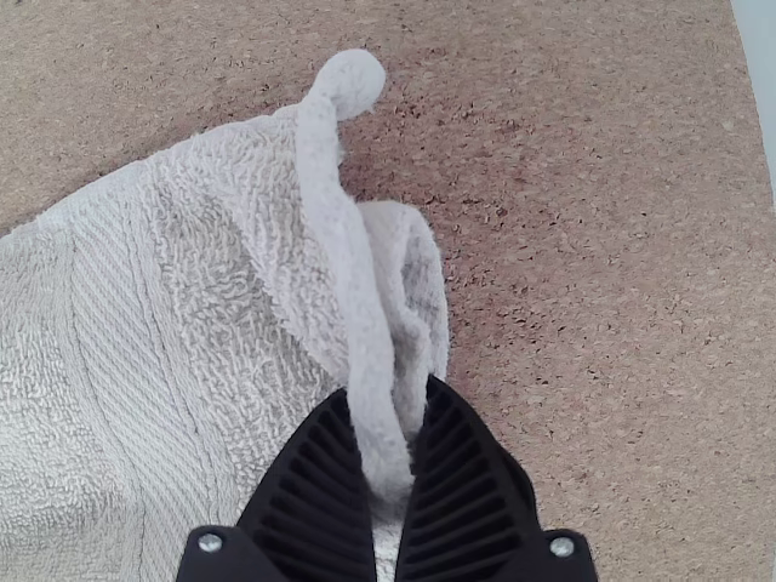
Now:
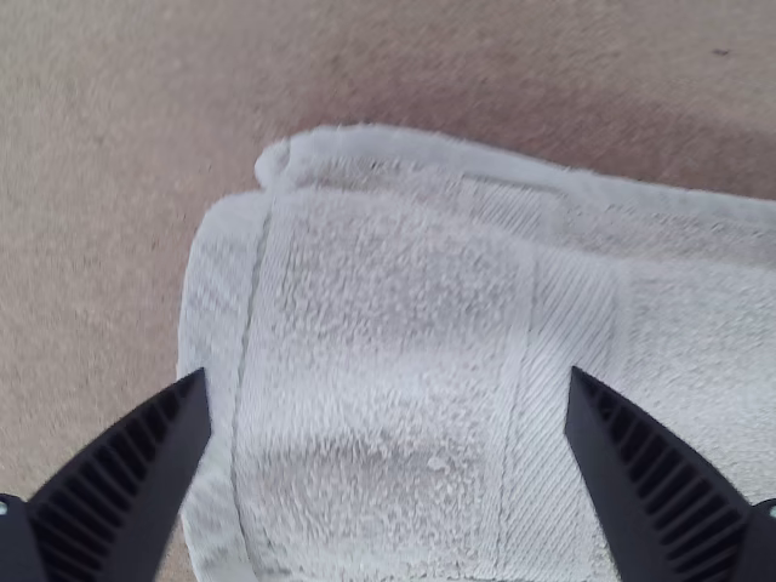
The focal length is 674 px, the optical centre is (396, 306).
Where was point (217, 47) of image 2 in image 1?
out of view
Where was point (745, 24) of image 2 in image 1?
out of view
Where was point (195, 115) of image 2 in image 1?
out of view
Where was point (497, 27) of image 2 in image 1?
out of view
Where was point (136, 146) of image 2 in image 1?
out of view
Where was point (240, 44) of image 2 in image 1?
out of view
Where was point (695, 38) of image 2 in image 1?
out of view
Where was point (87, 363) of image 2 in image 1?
out of view
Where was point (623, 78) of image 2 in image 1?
out of view
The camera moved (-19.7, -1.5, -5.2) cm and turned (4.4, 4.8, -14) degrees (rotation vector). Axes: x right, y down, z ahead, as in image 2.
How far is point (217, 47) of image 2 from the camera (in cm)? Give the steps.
Match in image 1: out of view, so can't triangulate
Depth by eye ≈ 18.0 cm
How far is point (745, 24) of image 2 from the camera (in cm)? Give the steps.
Match in image 1: out of view, so can't triangulate
Depth by eye ≈ 18.2 cm
